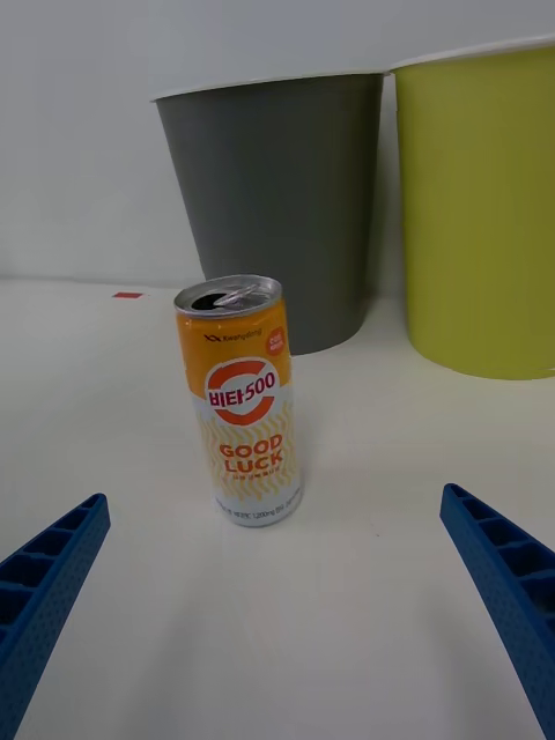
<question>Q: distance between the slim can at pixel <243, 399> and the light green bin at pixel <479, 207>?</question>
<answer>Roughly 21.9cm.</answer>
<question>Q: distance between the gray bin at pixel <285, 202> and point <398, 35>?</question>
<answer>Roughly 22.4cm.</answer>
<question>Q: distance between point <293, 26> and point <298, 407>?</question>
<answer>Roughly 39.0cm.</answer>
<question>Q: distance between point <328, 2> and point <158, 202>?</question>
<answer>Roughly 29.9cm.</answer>
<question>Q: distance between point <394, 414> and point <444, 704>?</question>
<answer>Roughly 19.6cm.</answer>
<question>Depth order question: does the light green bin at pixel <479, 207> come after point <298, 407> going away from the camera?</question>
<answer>No.</answer>
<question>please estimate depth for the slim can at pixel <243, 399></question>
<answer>Roughly 21.4cm.</answer>
